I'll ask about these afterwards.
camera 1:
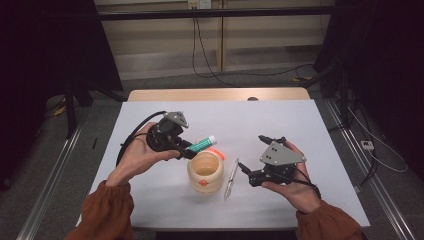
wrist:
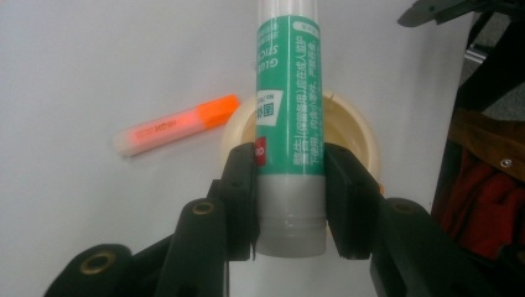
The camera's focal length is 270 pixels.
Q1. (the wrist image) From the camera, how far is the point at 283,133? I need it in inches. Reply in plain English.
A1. The point at 283,133 sits about 3.5in away.

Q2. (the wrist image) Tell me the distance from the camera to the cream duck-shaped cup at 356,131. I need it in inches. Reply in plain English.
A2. Roughly 6.9in.

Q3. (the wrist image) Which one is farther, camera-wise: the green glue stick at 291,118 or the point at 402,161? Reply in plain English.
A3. It would be the point at 402,161.

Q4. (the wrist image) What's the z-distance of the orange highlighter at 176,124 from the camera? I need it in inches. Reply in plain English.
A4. I'd say 9.8in.

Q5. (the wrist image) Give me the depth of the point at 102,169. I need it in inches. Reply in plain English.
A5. Around 9.6in.

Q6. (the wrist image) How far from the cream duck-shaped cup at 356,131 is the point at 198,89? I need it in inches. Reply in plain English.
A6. 6.7in or so.

